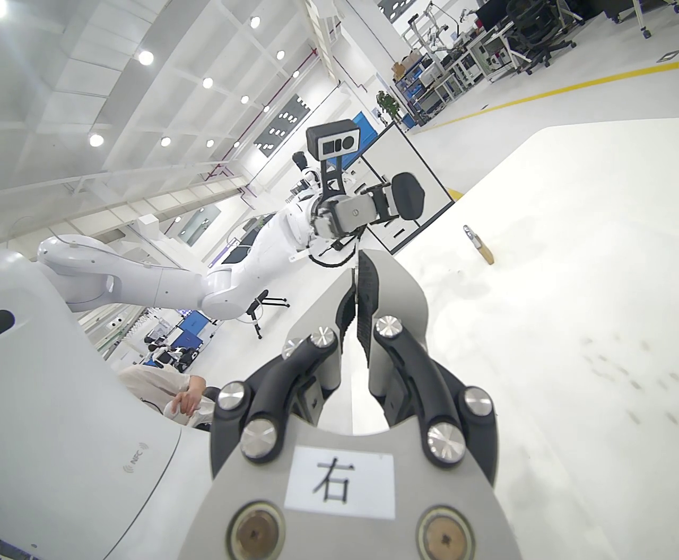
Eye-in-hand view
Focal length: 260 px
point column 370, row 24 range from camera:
4.63 meters
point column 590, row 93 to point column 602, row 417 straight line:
2.90 meters
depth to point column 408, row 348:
0.08 meters
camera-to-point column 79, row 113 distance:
2.79 meters
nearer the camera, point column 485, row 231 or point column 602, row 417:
Point column 602, row 417
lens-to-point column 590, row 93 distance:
1.84 meters
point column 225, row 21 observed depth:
3.45 meters
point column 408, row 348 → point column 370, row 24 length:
6.61 meters
